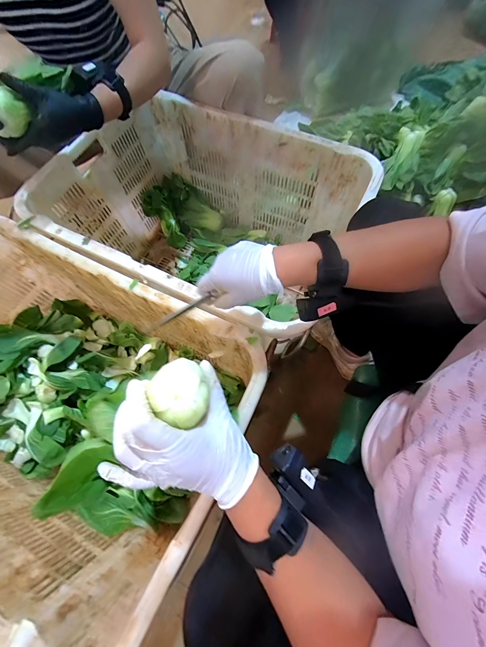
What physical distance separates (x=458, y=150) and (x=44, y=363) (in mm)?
1212

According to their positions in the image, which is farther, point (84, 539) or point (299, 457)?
point (84, 539)

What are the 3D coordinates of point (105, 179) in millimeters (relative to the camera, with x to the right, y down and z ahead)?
(-358, -375, 706)

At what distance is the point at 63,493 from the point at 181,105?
0.791m

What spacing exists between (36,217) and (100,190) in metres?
0.221

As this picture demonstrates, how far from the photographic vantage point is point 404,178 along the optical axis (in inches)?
28.99

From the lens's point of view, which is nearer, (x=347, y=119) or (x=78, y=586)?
(x=78, y=586)

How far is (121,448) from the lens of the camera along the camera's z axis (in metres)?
0.233

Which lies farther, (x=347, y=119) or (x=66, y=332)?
(x=347, y=119)

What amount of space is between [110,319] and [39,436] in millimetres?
343

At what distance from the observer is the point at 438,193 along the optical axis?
76.3 cm

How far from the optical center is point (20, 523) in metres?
0.463

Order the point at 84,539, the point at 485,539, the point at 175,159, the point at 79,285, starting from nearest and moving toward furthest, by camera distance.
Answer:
the point at 485,539 < the point at 84,539 < the point at 79,285 < the point at 175,159

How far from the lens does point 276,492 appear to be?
0.262 meters

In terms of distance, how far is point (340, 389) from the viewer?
748mm

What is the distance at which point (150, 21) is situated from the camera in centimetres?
50.0

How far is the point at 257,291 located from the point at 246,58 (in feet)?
1.857

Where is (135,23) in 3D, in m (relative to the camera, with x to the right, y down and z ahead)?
(-0.194, -0.545, 0.492)

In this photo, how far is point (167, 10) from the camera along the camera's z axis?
676mm

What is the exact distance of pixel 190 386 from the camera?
229mm

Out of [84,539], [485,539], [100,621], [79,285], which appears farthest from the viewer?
[79,285]

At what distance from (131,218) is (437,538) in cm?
94.1

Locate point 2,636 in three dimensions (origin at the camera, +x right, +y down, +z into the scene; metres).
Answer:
(-0.273, 0.354, 0.307)
